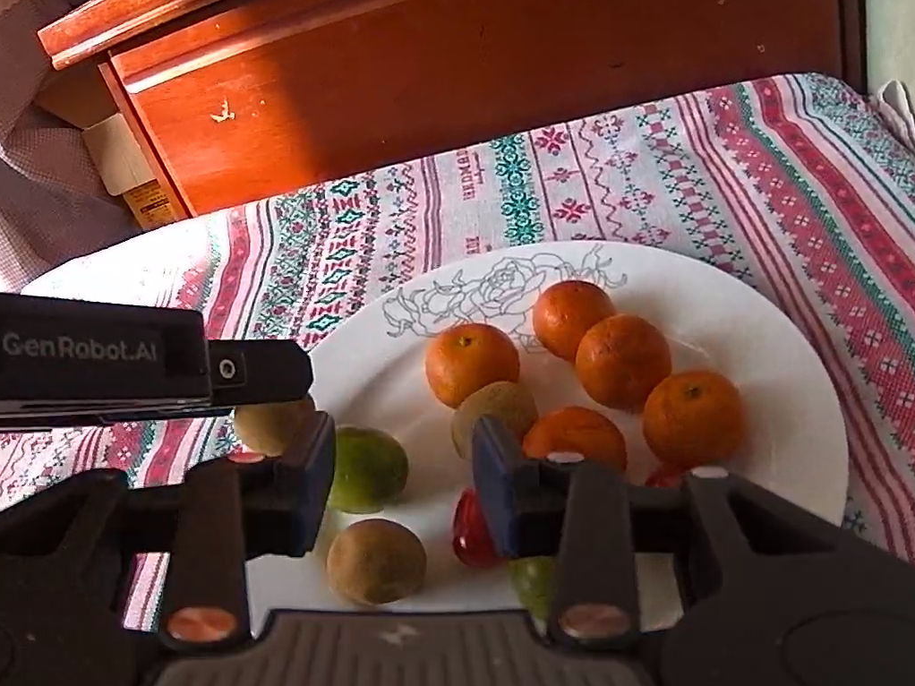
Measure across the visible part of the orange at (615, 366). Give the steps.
Real size ~ 3.0 cm
Opposite edges: (592, 397), (649, 324)
Size in pixels = sqrt((649 - 592)**2 + (397 - 324)**2) = 93 px
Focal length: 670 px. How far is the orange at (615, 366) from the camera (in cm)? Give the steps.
Distance from the camera = focal length * real size / size in pixels = 670 * 3.0 / 93 = 21.6 cm
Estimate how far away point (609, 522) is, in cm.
7.6
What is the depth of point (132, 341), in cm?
12.0
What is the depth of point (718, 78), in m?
0.336
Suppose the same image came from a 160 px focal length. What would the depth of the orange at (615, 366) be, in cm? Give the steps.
Distance from the camera = focal length * real size / size in pixels = 160 * 3.0 / 93 = 5.2 cm
